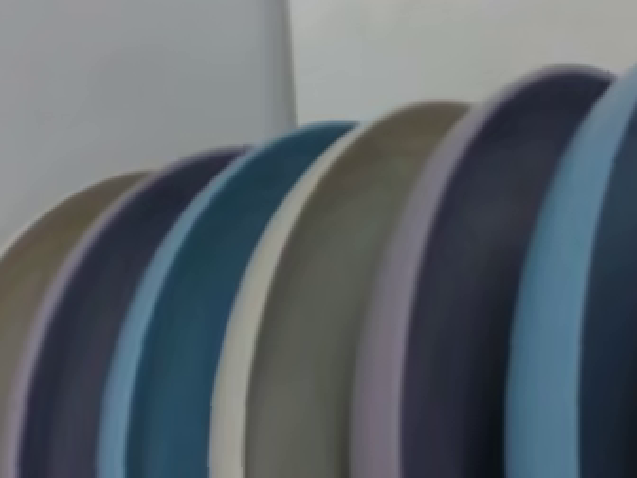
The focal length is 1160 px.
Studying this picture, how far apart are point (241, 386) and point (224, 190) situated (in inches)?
2.81

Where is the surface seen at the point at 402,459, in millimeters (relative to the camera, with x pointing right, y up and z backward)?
(17, -45, -236)

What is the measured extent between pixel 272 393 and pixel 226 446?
0.053 feet

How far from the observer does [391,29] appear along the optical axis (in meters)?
0.50

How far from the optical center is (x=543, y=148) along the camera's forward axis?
31.0cm

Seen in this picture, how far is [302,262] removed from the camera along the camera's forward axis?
28.4cm

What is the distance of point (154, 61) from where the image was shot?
48.7 centimetres

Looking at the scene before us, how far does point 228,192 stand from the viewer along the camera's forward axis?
31.6 cm

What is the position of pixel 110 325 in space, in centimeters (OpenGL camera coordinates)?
(-5.7, -2.4, -32.4)

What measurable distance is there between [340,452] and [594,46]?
0.774 ft

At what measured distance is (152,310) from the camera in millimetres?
287

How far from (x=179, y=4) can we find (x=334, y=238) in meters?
0.24

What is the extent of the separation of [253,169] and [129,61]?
0.17m

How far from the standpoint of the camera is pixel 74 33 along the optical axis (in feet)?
1.50

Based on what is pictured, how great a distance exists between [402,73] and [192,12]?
94 millimetres

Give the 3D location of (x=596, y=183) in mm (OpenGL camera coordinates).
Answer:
(57, 12, -236)

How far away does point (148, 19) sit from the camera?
1.599ft

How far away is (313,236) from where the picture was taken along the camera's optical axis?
291 mm
